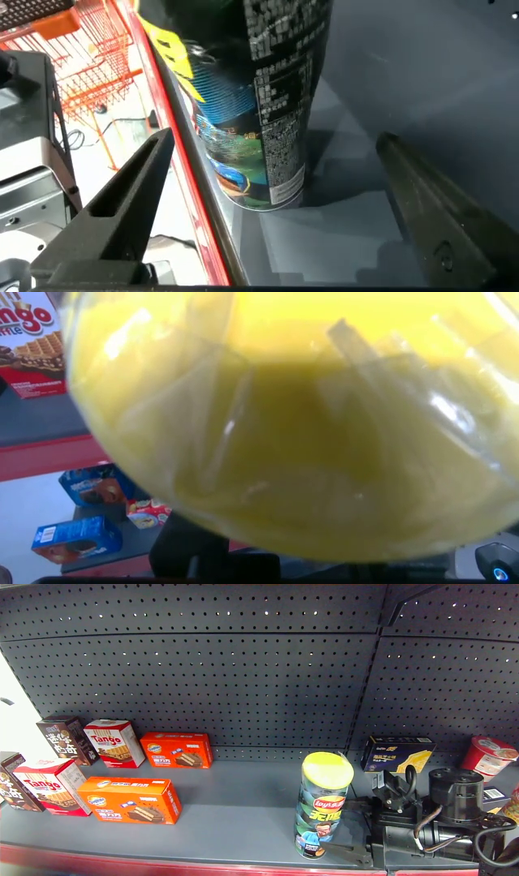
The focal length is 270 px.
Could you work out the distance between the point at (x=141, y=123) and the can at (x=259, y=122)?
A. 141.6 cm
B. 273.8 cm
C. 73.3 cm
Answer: A
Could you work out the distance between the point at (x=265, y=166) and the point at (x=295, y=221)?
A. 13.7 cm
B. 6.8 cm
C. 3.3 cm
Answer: B
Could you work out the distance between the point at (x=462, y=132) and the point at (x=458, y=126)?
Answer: 0.5 cm.
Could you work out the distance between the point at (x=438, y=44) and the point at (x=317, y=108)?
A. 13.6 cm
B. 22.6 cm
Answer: A
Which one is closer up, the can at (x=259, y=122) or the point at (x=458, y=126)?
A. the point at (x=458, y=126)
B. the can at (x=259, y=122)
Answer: B
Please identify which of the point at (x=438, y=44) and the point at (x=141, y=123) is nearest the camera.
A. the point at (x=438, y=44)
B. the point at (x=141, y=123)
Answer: A
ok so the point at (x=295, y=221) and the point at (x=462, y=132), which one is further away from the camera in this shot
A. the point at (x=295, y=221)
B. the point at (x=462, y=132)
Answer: B
